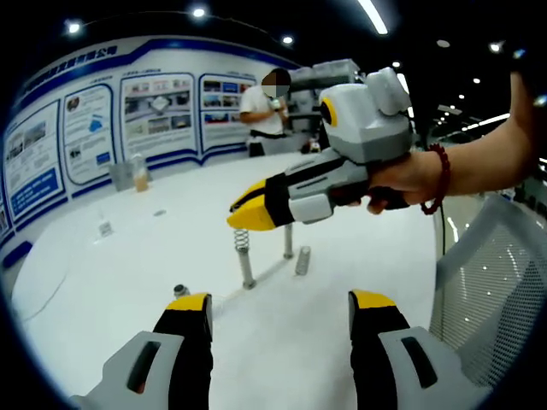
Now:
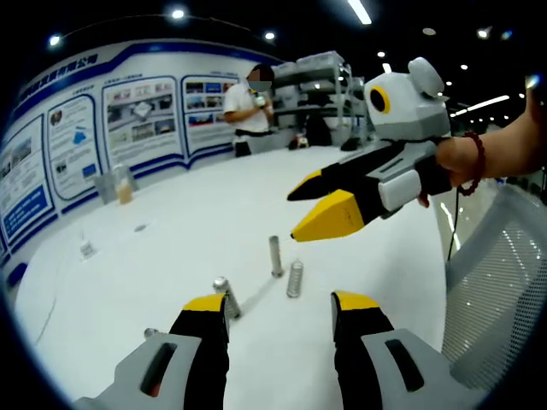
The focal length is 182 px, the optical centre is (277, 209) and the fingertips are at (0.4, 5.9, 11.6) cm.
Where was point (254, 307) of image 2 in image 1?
[266, 282]
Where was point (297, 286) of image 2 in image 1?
[304, 267]
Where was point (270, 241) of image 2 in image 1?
[285, 227]
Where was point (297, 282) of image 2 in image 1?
[304, 264]
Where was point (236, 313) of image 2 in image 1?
[250, 282]
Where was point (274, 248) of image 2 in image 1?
[288, 233]
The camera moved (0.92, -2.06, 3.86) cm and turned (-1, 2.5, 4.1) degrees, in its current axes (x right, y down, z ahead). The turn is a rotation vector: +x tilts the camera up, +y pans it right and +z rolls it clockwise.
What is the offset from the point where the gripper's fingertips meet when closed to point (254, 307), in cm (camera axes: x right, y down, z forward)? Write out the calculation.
Same point in image 1: (266, 282)
Lens distortion: too large to triangulate
Depth by eye ≈ 18.2 cm
Right of the camera ≈ -2.6 cm
Down from the camera ≈ 11.1 cm
From the fingertips = (right, down, depth) - fingertips = (-2.6, 11.1, 18.2) - (0.4, 5.9, 11.6) = (-3.0, 5.2, 6.6) cm
Is that point where the fingertips would close? no
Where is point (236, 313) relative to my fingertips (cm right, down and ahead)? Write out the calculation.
Same point in image 1: (250, 282)
Lens distortion: too large to triangulate
Depth by eye ≈ 16.7 cm
Right of the camera ≈ -4.4 cm
Down from the camera ≈ 11.2 cm
From the fingertips = (right, down, depth) - fingertips = (-4.4, 11.2, 16.7) - (0.4, 5.9, 11.6) = (-4.8, 5.3, 5.1) cm
Is that point where the fingertips would close? no
